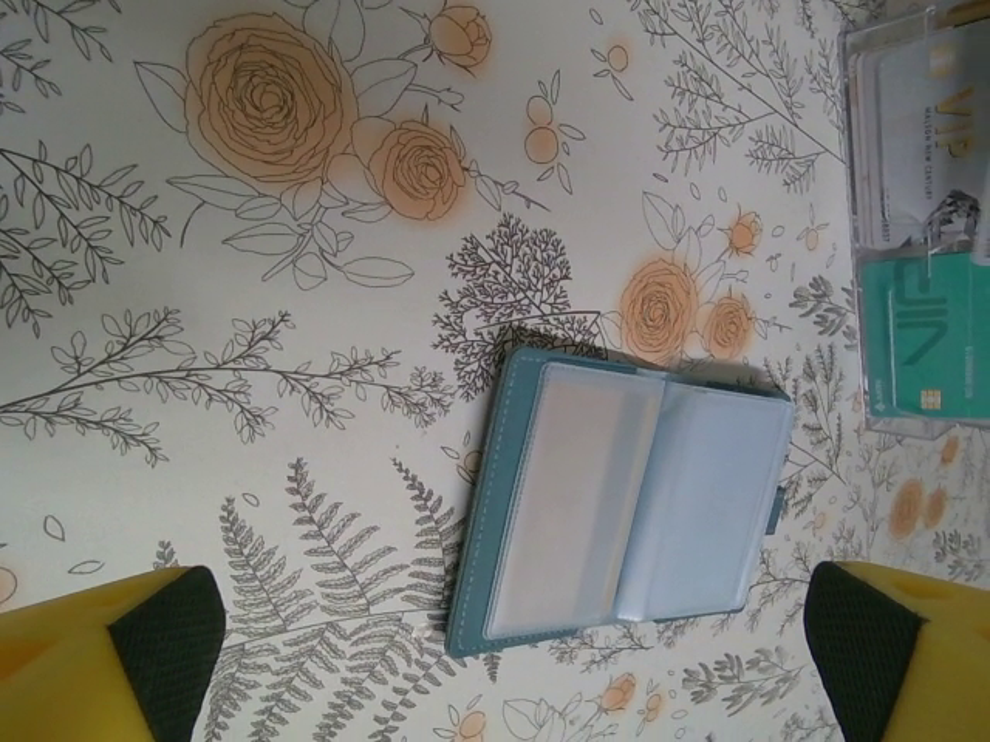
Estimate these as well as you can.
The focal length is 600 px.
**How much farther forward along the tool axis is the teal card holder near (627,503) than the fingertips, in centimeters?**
11.0

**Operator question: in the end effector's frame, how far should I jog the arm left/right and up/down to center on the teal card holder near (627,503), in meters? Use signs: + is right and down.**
[0.045, 0.069]

